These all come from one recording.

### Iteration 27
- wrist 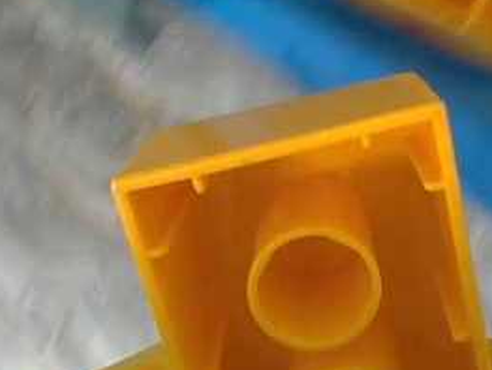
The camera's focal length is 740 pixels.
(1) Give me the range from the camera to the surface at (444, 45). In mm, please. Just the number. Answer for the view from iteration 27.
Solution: 210
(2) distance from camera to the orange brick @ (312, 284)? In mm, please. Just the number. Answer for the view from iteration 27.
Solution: 87

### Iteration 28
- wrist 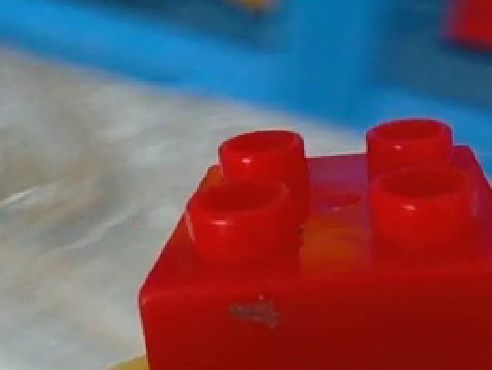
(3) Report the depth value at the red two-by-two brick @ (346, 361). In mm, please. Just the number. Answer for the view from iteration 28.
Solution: 59
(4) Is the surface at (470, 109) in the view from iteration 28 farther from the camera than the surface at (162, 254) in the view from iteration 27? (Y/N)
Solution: Y

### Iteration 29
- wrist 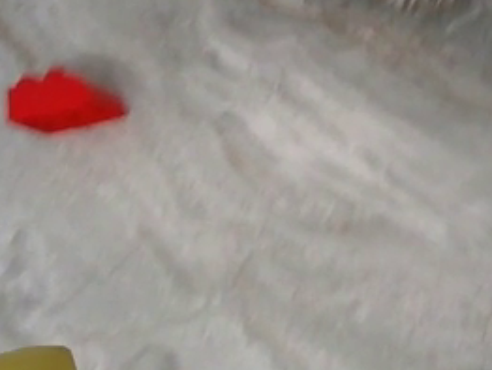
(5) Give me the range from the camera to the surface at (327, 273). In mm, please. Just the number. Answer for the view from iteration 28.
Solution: 57

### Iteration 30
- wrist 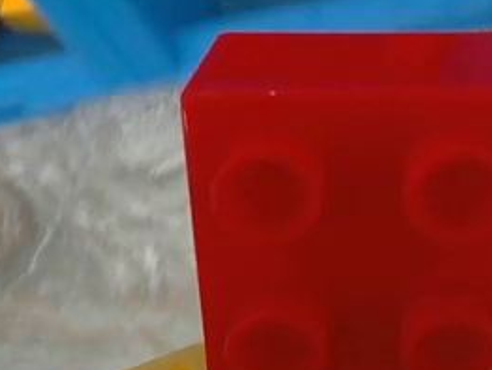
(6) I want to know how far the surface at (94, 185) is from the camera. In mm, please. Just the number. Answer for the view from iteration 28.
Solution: 273
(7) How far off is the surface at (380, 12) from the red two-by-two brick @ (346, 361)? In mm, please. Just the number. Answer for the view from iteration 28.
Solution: 124
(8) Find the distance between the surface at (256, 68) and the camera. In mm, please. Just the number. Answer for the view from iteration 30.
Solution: 65
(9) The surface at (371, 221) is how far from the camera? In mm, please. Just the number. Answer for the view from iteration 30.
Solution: 64
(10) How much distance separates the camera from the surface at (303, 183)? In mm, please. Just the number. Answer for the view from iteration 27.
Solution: 86
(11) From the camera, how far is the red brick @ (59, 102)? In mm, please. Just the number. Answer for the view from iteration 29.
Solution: 362
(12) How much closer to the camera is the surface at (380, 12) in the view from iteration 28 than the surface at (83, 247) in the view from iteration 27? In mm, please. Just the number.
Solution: 90
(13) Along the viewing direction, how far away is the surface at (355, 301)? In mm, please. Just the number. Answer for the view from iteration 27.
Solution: 82
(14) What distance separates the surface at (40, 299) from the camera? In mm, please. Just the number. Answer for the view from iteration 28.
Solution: 274
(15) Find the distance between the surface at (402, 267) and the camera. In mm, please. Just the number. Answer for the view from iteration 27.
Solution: 88
